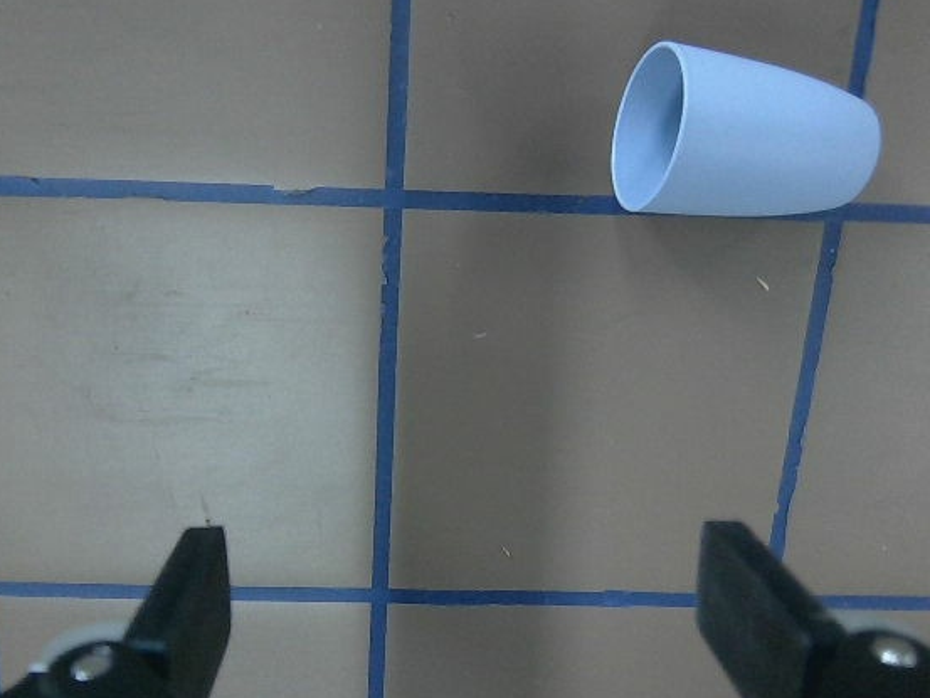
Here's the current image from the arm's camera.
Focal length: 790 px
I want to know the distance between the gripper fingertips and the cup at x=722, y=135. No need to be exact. 10 inches.
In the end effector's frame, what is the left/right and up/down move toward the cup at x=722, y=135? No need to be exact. Right by 5 inches; up by 4 inches.
